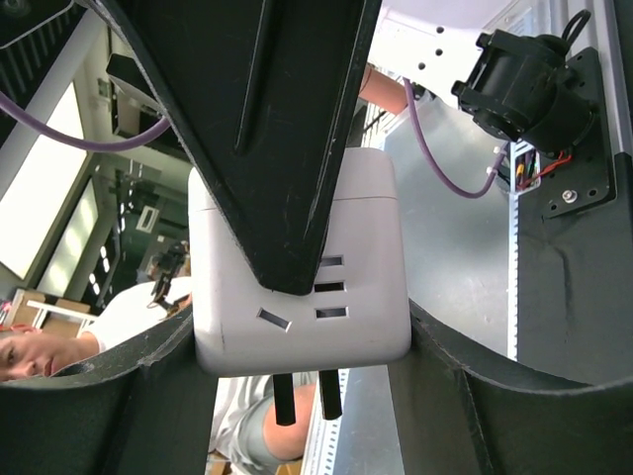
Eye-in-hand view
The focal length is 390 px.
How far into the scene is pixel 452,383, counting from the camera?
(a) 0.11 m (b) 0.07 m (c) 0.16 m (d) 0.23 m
b
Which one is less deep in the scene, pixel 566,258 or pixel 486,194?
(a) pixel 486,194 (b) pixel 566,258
b
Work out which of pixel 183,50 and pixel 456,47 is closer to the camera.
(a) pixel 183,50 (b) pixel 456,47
a
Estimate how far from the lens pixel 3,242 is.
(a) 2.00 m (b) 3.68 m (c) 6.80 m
b
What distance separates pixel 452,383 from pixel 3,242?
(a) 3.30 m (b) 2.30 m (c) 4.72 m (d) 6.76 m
c
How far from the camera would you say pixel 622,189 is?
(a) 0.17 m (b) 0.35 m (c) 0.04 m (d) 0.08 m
b
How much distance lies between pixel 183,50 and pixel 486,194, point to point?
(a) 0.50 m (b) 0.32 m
a
